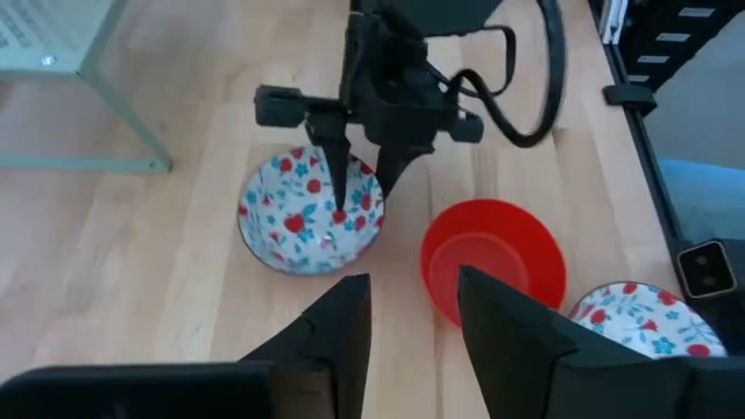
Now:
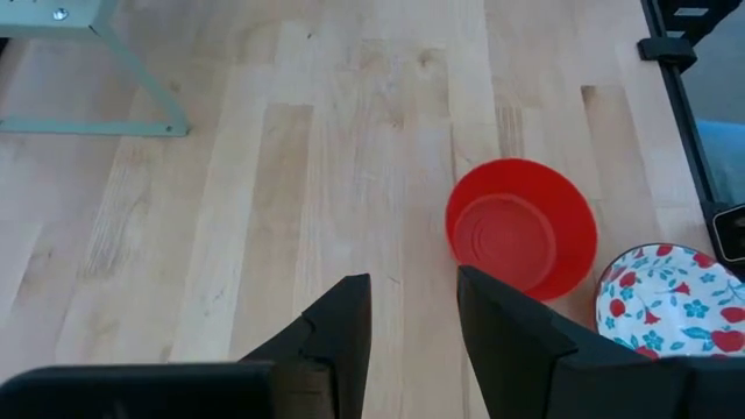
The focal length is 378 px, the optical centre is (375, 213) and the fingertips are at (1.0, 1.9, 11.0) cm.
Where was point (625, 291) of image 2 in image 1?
[596, 327]
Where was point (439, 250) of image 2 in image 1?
[415, 289]
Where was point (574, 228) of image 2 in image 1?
[545, 265]
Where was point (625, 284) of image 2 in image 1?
[595, 321]
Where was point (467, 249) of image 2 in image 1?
[442, 285]
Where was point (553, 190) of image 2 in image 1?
[525, 228]
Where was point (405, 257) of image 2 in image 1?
[381, 295]
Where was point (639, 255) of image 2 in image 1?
[606, 293]
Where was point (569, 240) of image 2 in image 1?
[540, 276]
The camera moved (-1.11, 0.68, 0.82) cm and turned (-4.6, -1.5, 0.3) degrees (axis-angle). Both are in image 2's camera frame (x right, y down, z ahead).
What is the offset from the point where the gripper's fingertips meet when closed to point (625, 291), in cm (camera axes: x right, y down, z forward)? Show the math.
Match in image 1: (596, 327)
Lens distortion: small
Without the rotation = (596, 327) rotated by (4.6, 1.5, -0.3) degrees = (605, 295)
Disparity in x = 605 - 625 = -20 px
Pixels from centre = 605 - 375 = 230 px
Depth = (focal length * move right - pixels from centre * move ahead) / disparity = (378 * (-1.11) - 230 * 0.82) / (-20) = (-419.58 - 188.6) / (-20) = -608.18 / (-20) = 30.4 cm
Right of the camera ~ 20.4 cm
Down from the camera ~ 6.4 cm
From the fingertips = (right, down, depth) - fingertips = (20.4, 6.4, 30.4) - (1.0, 1.9, 11.0) = (19.4, 4.5, 19.4) cm
If I closed now, would that point be between the fingertips? no
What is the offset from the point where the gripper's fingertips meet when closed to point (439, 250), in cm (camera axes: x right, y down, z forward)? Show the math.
Match in image 1: (415, 289)
Lens distortion: small
Without the rotation = (415, 289) rotated by (4.6, 1.5, -0.3) degrees = (425, 258)
Disparity in x = 425 - 439 = -14 px
Pixels from centre = 425 - 375 = 50 px
Depth = (focal length * move right - pixels from centre * move ahead) / disparity = (378 * (-1.11) - 50 * 0.82) / (-14) = (-419.58 - 41) / (-14) = -460.58 / (-14) = 32.9 cm
Right of the camera = (x - centre x) * depth / focal length = (439 - 375) * 32.9 / 378 = 5.6 cm
Down from the camera = (y - centre y) * depth / focal length = (250 - 213) * 32.9 / 378 = 3.2 cm
From the fingertips = (right, down, depth) - fingertips = (5.6, 3.2, 32.9) - (1.0, 1.9, 11.0) = (4.6, 1.3, 21.9) cm
If I closed now, would that point be between the fingertips? no
